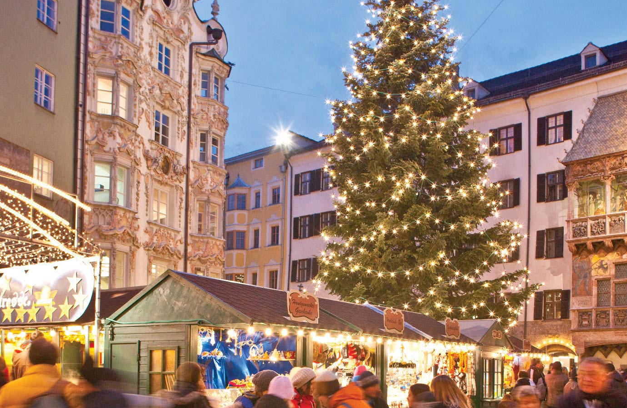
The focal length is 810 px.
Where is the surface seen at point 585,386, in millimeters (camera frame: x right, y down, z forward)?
(1956, 1313, 5764)

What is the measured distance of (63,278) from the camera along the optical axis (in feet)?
42.8

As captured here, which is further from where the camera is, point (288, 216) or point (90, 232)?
point (288, 216)

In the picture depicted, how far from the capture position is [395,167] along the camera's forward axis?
2596cm

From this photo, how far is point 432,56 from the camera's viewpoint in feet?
90.8

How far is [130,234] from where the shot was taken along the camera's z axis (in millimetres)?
25709

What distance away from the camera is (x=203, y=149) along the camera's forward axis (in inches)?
1218

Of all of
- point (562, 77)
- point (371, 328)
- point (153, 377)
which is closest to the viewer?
point (153, 377)

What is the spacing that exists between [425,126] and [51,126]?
11626 mm

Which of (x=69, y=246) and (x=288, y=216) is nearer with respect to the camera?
(x=69, y=246)

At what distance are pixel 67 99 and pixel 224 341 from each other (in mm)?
14358

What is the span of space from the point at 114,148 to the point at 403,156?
367 inches

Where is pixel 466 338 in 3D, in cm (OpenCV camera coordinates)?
(391, 343, 2057)

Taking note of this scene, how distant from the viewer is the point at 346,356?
15.5 metres

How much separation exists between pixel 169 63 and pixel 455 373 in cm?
1562

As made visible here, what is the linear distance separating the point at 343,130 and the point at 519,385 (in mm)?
16342

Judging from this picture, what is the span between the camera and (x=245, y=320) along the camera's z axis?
37.9 feet

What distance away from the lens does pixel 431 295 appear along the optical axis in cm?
2478

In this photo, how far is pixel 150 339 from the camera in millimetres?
12305

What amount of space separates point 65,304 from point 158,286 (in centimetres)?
160

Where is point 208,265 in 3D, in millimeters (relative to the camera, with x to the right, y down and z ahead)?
(-3932, 2309, 30469)

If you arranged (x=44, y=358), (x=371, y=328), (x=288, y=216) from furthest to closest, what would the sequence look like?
1. (x=288, y=216)
2. (x=371, y=328)
3. (x=44, y=358)

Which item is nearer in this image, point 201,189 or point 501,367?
point 501,367
